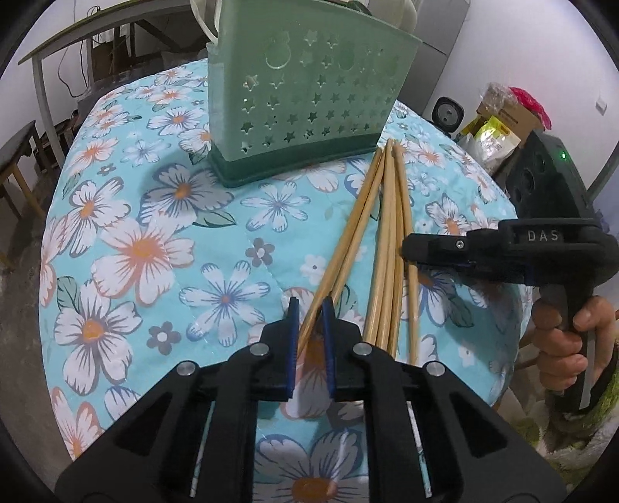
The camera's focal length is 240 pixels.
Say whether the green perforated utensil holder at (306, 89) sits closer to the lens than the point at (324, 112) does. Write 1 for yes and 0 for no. 1
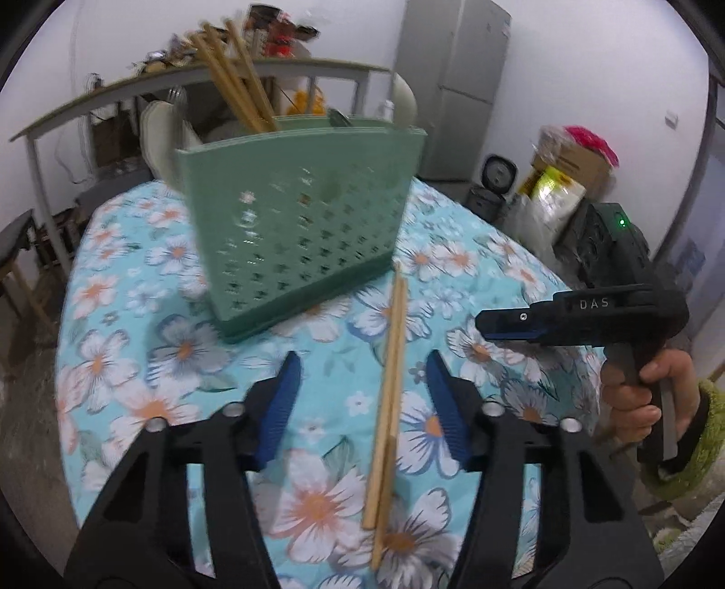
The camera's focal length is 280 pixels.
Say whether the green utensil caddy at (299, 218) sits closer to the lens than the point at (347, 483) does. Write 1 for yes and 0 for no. 0
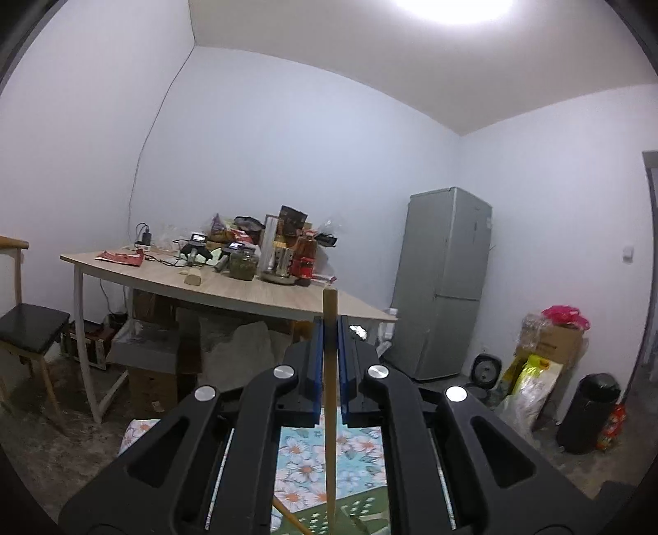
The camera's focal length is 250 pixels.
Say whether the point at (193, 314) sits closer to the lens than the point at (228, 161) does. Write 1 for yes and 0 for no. 1
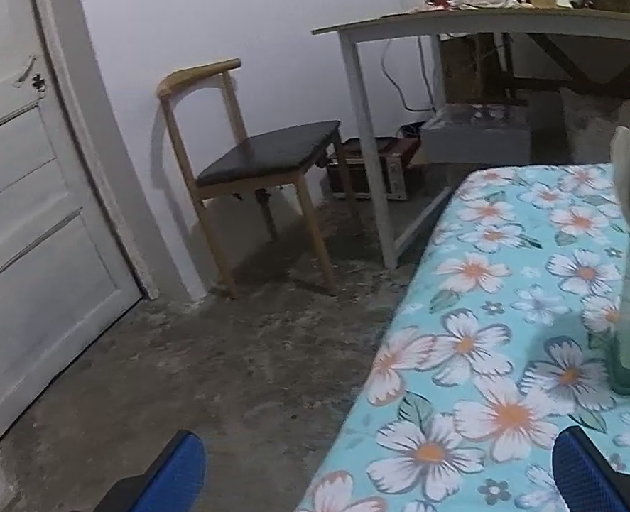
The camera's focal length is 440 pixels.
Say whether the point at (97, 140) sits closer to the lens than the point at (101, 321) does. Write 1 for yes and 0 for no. 1
